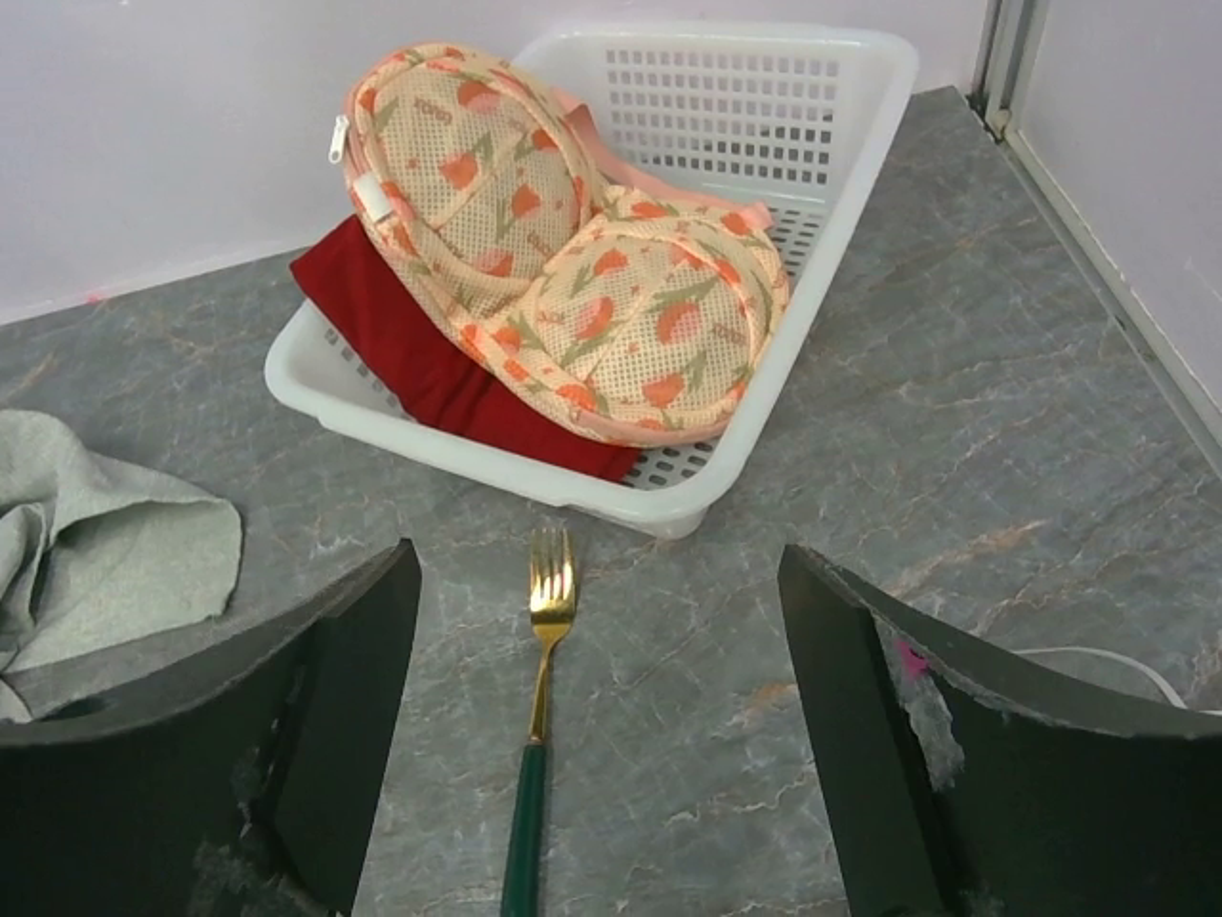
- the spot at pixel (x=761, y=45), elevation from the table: 10 cm
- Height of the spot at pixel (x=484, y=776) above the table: 0 cm
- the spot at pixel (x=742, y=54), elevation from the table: 10 cm
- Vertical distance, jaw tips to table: 23 cm
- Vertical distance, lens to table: 36 cm
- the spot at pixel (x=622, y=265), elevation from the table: 7 cm
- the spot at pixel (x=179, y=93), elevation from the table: 14 cm
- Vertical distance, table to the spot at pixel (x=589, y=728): 0 cm
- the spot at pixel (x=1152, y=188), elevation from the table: 4 cm
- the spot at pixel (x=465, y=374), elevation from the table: 4 cm
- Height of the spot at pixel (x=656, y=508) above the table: 11 cm
